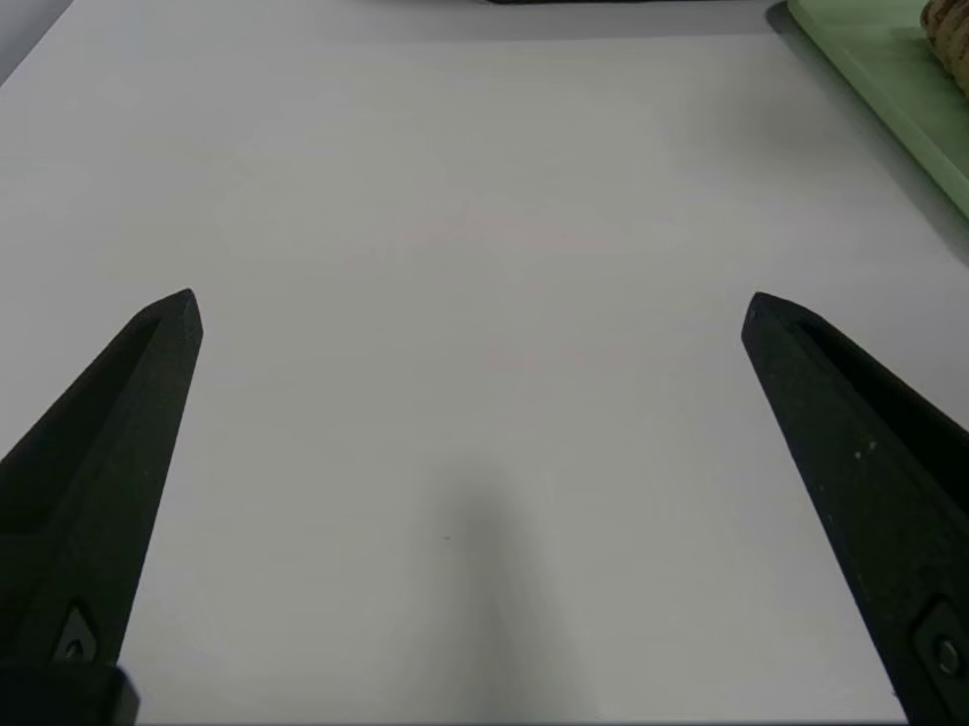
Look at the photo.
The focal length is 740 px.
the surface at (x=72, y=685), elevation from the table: 11.3 centimeters.
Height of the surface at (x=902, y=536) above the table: 9.7 centimeters.
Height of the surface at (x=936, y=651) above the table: 9.3 centimeters.
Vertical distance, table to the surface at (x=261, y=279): 0.0 centimeters.
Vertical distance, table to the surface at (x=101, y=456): 10.6 centimeters.
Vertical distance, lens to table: 17.3 centimeters.
